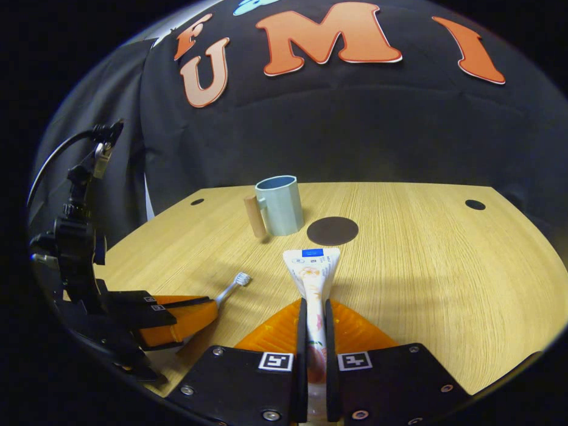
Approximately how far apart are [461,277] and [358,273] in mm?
159

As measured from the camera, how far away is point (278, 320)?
0.107m

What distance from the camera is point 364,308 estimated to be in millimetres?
191

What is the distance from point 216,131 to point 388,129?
0.544 m

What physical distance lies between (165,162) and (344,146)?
0.757 meters

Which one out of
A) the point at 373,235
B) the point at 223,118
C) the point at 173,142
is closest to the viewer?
the point at 373,235

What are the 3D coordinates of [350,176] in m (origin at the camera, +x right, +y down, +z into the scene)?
(0.190, -0.120, 0.530)

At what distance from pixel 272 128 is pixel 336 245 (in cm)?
41.6

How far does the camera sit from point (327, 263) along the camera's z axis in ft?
0.500

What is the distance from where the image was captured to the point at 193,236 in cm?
43.4

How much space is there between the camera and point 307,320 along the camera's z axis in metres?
0.105

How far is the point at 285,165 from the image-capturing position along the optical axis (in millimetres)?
591

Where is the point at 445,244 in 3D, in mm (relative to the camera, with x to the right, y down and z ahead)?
(265, 60, 239)

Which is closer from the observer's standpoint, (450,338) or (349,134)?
(450,338)

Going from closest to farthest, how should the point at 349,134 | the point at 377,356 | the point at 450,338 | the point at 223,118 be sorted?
the point at 377,356 < the point at 450,338 < the point at 349,134 < the point at 223,118

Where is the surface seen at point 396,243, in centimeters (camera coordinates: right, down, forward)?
(18.2, 5.7, 27.8)

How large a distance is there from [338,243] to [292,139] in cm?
36.6

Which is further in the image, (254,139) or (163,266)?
(254,139)

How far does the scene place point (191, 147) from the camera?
27.44 inches

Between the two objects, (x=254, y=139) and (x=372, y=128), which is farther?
(x=254, y=139)

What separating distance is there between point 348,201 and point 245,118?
0.413 m

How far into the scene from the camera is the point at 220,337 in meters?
0.187

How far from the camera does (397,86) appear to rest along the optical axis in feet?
0.983
